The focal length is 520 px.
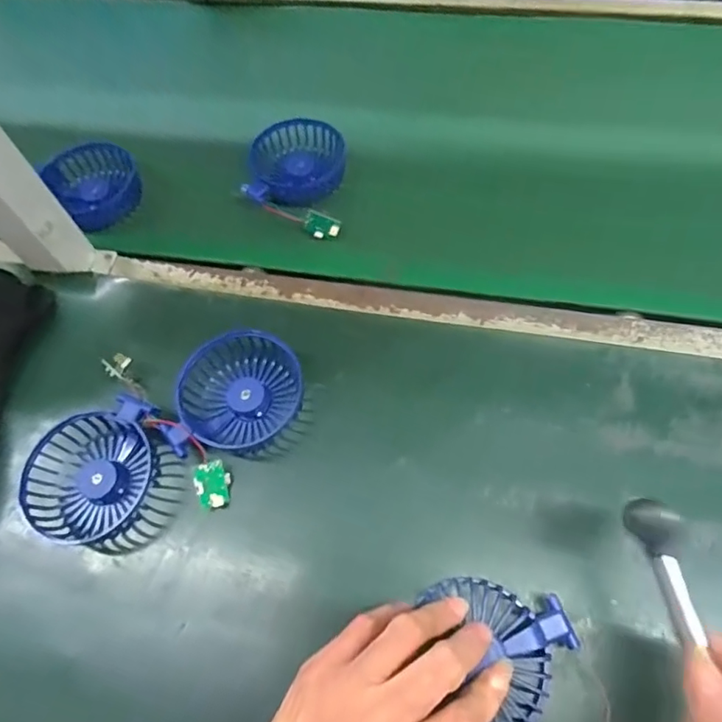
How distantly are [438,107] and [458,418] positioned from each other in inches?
23.36

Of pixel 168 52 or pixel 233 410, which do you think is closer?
pixel 233 410

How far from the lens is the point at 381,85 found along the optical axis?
757 mm

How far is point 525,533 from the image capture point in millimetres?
352

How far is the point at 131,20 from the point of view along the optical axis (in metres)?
0.666

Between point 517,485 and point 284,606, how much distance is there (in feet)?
0.578

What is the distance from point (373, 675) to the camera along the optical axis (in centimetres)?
25.2

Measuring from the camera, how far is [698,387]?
38.1 cm

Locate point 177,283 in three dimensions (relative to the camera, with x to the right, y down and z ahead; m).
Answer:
(-0.159, -0.067, 0.452)

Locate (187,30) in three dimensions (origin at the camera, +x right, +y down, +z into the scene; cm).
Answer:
(-22.6, -43.0, 68.0)

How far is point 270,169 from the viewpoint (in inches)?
19.83

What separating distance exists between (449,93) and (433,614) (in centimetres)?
74.3

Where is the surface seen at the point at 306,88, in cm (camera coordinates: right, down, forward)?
(-7.5, -37.8, 72.4)

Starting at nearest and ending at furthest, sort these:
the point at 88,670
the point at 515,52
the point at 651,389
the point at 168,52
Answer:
the point at 88,670, the point at 651,389, the point at 168,52, the point at 515,52

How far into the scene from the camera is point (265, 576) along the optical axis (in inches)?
13.63

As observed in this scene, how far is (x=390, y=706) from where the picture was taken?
24.2 centimetres

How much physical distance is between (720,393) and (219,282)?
0.401 m

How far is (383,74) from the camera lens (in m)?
0.750

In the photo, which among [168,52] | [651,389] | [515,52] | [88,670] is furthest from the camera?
[515,52]

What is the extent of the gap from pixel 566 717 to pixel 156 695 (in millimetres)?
248

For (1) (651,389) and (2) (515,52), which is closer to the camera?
(1) (651,389)

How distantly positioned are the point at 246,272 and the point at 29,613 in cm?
29.3

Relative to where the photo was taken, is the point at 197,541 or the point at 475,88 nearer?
the point at 197,541
